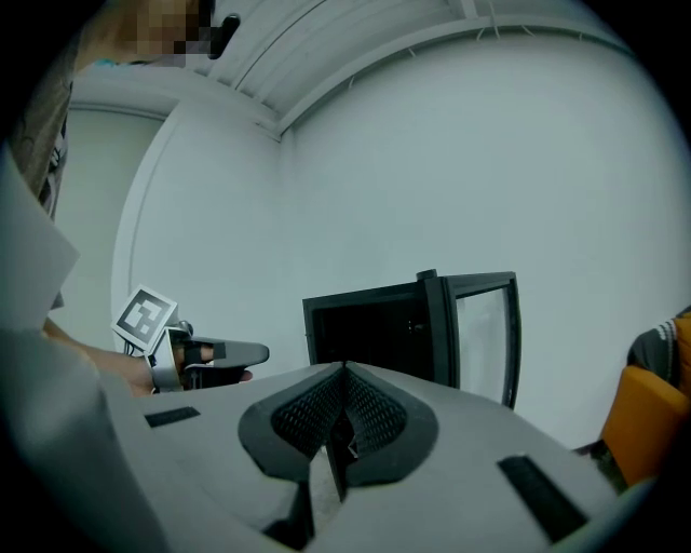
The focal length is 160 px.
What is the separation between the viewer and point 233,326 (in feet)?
2.594

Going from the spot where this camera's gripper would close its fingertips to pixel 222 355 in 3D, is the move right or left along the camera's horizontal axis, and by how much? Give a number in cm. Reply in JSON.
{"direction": "left", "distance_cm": 13.5}

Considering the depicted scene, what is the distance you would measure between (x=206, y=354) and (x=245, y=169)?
1.352m

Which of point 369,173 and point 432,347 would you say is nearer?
point 432,347

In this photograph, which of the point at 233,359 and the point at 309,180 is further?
the point at 309,180

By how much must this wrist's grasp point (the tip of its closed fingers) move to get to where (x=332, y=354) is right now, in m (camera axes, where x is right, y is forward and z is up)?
(-0.038, 0.391, -0.196)

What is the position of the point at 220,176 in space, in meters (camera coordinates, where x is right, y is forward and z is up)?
(-0.827, 0.821, 0.670)

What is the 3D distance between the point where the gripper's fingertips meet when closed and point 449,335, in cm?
21.5

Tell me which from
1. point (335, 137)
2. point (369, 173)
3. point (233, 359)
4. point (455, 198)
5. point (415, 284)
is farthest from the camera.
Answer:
point (335, 137)

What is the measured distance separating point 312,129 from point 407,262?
140.6 cm

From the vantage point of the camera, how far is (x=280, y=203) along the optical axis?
1.187m

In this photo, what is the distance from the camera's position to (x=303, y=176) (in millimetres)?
1104

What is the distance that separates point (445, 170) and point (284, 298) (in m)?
1.189

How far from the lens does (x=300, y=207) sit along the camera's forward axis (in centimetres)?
109.5

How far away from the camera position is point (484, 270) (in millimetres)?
525

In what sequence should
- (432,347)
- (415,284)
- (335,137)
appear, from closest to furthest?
(432,347)
(415,284)
(335,137)

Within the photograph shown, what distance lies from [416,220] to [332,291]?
572 mm

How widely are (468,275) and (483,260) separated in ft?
1.391

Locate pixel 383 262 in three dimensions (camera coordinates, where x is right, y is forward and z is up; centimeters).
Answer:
(18.2, 76.9, 7.1)

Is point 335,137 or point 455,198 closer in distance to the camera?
point 455,198

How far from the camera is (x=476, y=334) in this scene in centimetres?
45.8

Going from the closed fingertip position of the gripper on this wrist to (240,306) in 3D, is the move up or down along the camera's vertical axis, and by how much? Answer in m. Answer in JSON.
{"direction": "down", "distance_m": 0.112}

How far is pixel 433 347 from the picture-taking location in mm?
248

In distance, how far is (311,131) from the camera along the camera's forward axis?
3.660 feet

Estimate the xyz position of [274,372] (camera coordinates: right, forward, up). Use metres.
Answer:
(-0.456, 0.916, -0.606)

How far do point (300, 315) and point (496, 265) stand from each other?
1.067 meters

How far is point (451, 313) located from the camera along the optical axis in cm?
22.9
